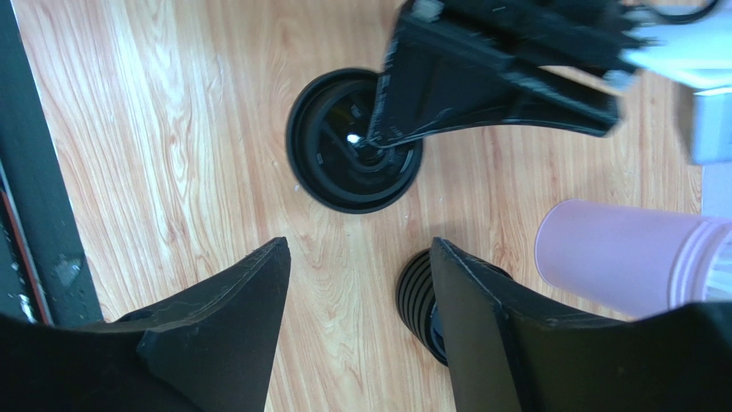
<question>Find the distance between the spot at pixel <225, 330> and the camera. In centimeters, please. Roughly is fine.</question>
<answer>8cm.</answer>
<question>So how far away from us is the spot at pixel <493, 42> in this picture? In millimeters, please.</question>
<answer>146mm.</answer>
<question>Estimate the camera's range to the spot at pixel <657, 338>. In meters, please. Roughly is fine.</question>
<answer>0.04m.</answer>
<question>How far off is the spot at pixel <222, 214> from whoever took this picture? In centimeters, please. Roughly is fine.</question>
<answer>29cm.</answer>
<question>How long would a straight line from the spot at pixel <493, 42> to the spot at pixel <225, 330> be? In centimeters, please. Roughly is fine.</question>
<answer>14cm.</answer>
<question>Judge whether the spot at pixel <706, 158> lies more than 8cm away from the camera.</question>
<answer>Yes.</answer>
